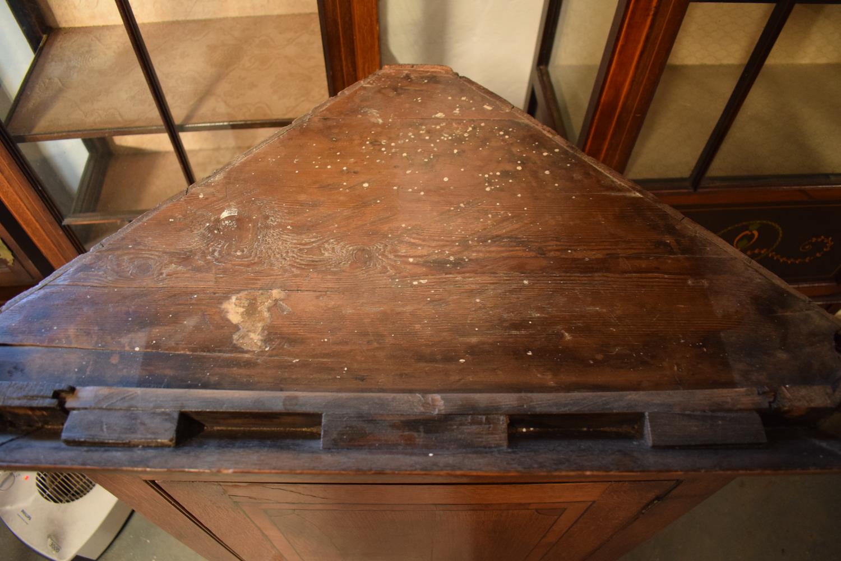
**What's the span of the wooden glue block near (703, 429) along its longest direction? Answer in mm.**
114

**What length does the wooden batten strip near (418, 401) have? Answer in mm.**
671

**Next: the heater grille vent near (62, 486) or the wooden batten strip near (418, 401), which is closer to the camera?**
wooden batten strip

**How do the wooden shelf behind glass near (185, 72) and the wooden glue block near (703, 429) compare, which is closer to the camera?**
wooden glue block

